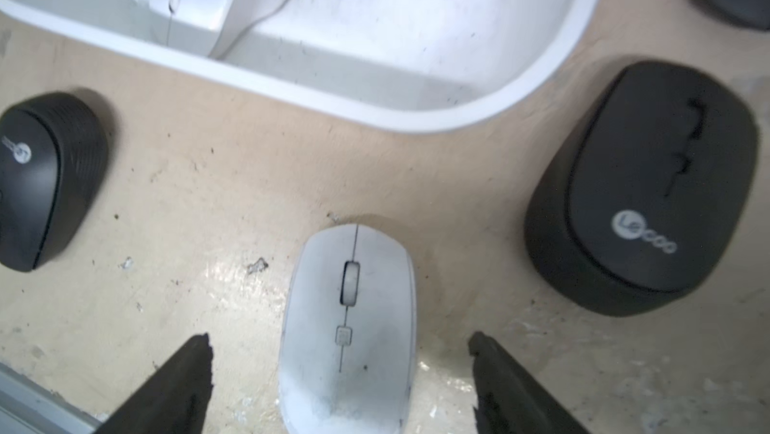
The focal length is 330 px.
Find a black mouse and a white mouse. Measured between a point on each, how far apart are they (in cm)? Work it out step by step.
Black mouse: at (637, 200), depth ≈ 11.9 cm
White mouse: at (351, 313), depth ≈ 13.8 cm
Offset in the image plane ≈ 11.4 cm
Depth offset = 13.8 - 11.9 = 1.9 cm
Distance = sqrt(offset in the image plane^2 + depth offset^2) = sqrt(11.4^2 + 1.9^2) = 11.6 cm
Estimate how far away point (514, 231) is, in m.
0.154
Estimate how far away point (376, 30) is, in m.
0.170
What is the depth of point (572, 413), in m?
0.145
